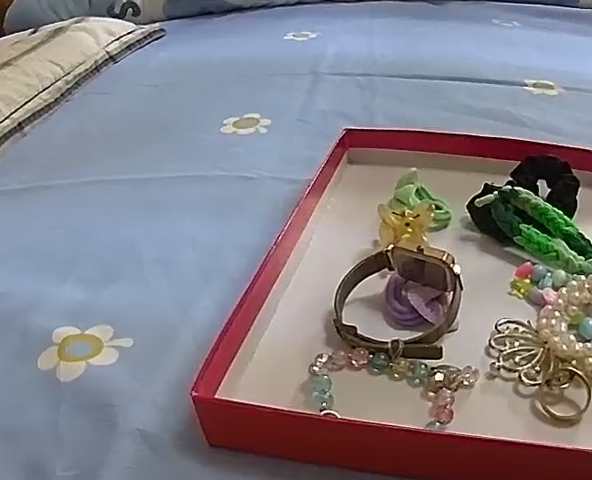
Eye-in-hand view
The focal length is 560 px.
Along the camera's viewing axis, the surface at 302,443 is 19.6 cm out.
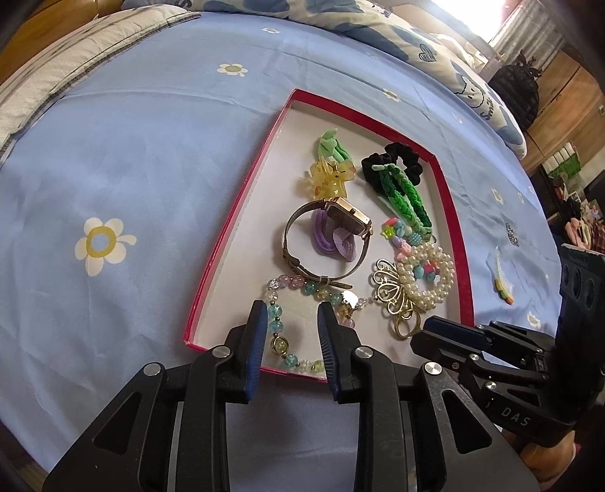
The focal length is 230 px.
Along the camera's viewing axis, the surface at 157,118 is 18.8 cm out.
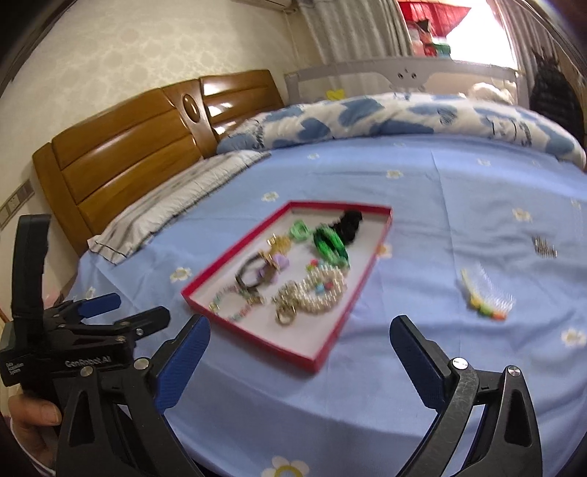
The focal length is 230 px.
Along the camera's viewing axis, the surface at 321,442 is 12.9 cm out.
